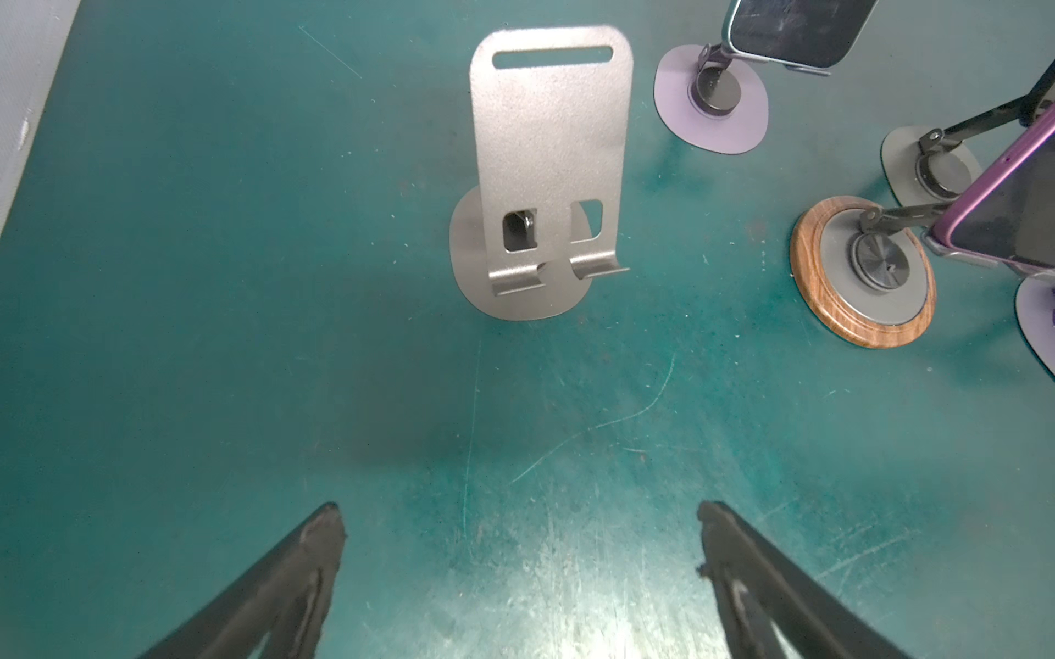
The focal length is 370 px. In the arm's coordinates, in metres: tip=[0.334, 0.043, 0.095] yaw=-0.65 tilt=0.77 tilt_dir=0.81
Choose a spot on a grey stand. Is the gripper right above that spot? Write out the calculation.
Grey stand: at (529, 257)
Where the gripper would land: (497, 490)
Gap right in the picture ≈ 0.009 m
Gap up in the picture ≈ 0.089 m
Picture right, in the arm's axes = (cos(yaw), sin(yaw)) = (cos(-0.65), sin(-0.65)) = (0.796, -0.605)
Picture up, in the arm's axes = (-sin(yaw), cos(yaw)) = (0.605, 0.796)
Move = gap right × picture right + gap up × picture up = 0.009 × (0.796, -0.605) + 0.089 × (0.605, 0.796) = (0.061, 0.065) m
Target = tip + move = (0.334, 0.043) + (0.061, 0.065) = (0.395, 0.108) m
Length of the move = √(0.061² + 0.065²) = 0.089 m
Lined up (within 0.02 m)? 0.089 ≥ 0.02, so no
